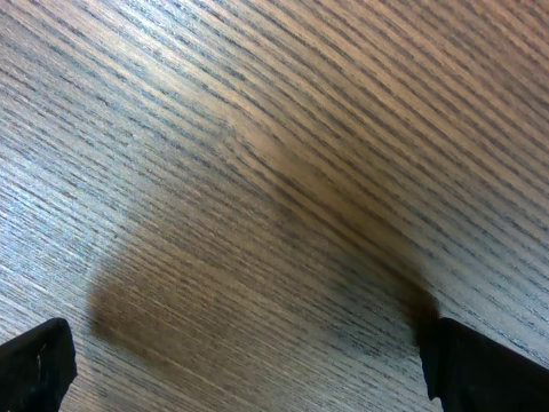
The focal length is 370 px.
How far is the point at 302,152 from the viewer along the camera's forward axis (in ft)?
0.294

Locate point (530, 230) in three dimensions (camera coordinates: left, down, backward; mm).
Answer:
(-63, 6, -94)

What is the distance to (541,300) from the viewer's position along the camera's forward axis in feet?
0.323

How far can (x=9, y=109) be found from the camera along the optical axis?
88mm

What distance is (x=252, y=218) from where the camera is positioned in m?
0.094

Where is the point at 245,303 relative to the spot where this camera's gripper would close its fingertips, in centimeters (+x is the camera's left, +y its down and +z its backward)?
(0.2, -0.8, -0.4)

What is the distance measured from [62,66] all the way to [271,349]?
0.294 ft

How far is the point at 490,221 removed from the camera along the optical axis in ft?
0.307

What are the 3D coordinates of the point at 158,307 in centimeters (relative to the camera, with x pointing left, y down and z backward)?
(3.2, 2.8, -10.0)

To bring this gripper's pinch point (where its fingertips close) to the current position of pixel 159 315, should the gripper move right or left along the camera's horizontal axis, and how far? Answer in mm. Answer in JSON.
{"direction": "left", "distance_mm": 26}

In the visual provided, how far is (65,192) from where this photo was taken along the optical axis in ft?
0.303

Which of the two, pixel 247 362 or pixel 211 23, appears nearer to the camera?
pixel 211 23

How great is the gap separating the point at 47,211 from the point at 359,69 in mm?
85

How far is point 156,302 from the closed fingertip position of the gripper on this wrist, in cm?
2.8

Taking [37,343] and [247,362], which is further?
[247,362]

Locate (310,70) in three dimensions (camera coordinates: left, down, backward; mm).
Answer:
(-8, -31, -86)

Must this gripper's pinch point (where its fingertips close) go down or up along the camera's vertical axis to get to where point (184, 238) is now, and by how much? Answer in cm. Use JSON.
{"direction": "up", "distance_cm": 2.6}

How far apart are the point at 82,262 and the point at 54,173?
2.5 cm

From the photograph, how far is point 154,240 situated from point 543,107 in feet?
0.323

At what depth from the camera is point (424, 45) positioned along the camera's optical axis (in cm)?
8.4

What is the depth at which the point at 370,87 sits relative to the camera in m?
0.086

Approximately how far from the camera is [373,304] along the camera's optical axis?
0.099 meters

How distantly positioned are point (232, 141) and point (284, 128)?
0.042 feet
